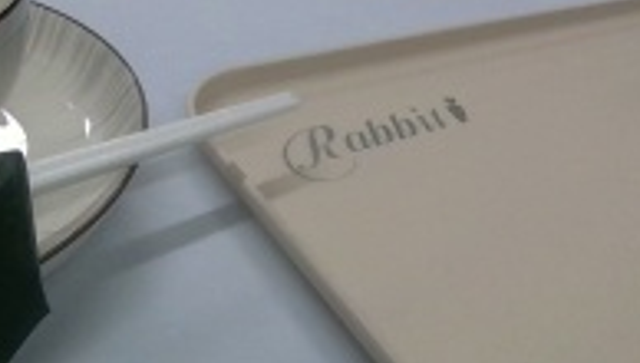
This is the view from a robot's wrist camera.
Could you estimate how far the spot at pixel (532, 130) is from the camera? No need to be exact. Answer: That's 0.33 metres.
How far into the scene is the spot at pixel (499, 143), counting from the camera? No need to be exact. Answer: I'd estimate 0.31 metres.
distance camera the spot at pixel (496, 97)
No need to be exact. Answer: Close to 0.34 metres.
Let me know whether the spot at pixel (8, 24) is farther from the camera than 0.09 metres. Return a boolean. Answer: True
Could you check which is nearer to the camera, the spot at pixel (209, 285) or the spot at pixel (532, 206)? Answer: The spot at pixel (209, 285) is the nearer one.
